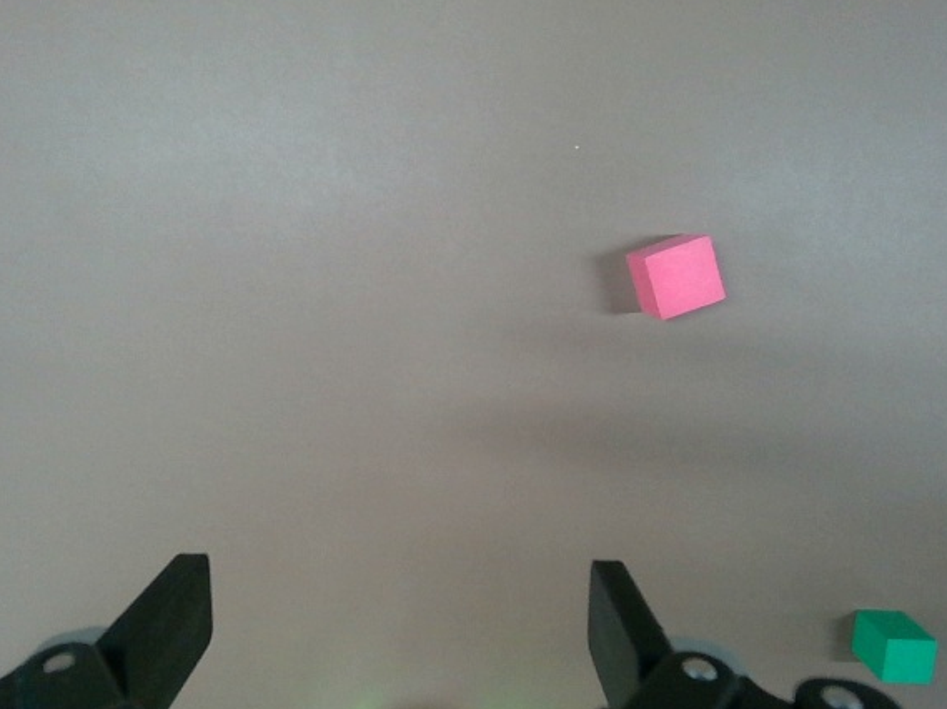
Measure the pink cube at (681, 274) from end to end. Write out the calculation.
Physical span ≈ 7.1 cm
Endpoints: (636, 287), (716, 265)
Span in pixels = √((716 − 636)² + (287 − 265)²) = 83 px
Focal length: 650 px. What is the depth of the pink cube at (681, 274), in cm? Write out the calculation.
Distance from the camera = focal length × physical span ÷ span in pixels = 650 × 7.1 ÷ 83 = 55.6 cm
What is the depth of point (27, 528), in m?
0.687
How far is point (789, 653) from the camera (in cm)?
69.8
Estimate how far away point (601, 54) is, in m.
0.585
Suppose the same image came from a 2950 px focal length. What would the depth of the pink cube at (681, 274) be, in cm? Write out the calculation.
Distance from the camera = focal length × physical span ÷ span in pixels = 2950 × 7.1 ÷ 83 = 252.3 cm
